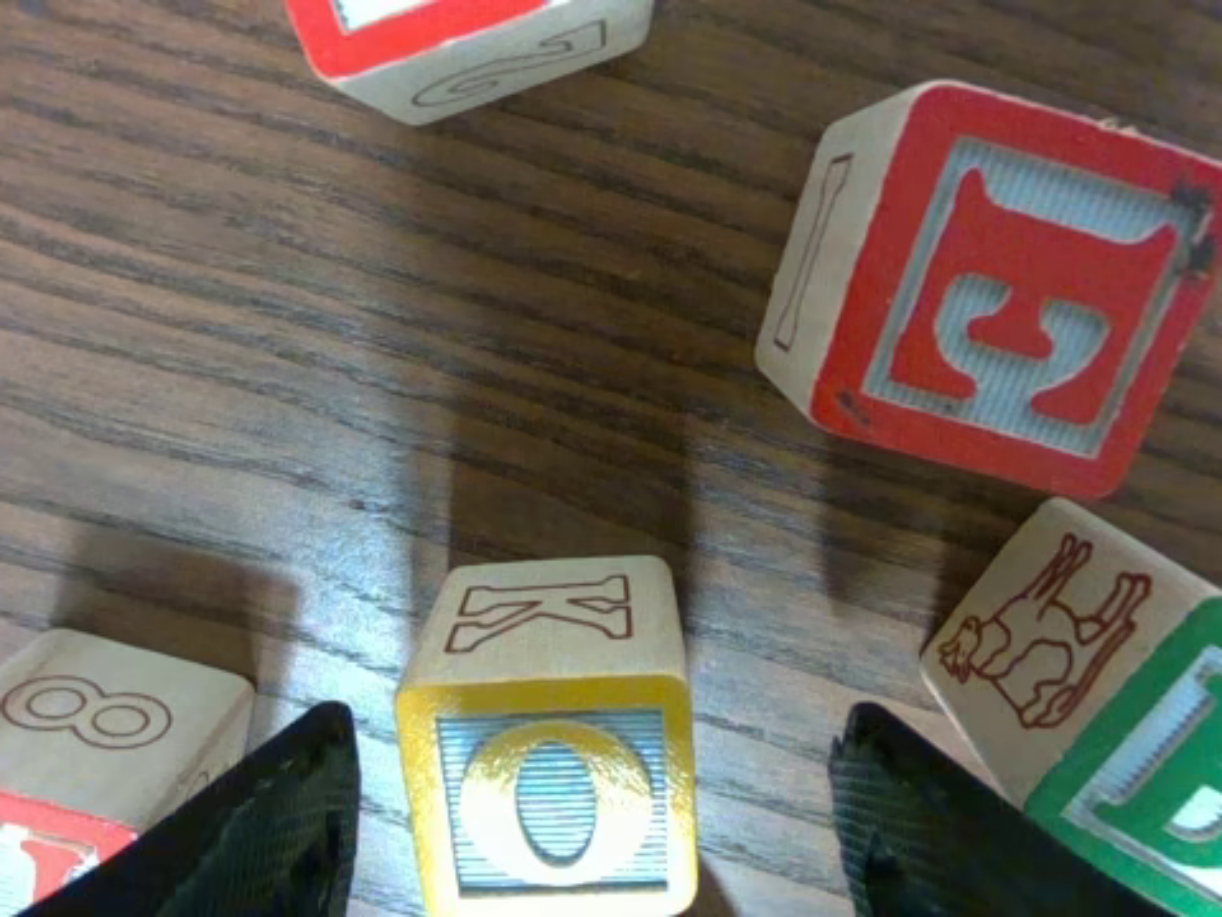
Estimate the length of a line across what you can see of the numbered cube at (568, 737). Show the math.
True size ≈ 2.9 cm
Edge pixels: (401, 742), (691, 734)
Size in pixels = sqrt((691 - 401)^2 + (742 - 734)^2) = 290 px
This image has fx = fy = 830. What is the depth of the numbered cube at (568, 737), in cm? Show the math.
Depth = focal length * true size / size in pixels = 830 * 2.9 / 290 = 8.3 cm
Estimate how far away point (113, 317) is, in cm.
10.1
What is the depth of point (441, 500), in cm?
10.7
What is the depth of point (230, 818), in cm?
6.8
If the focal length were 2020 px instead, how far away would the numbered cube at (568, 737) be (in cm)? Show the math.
Depth = focal length * true size / size in pixels = 2020 * 2.9 / 290 = 20.2 cm
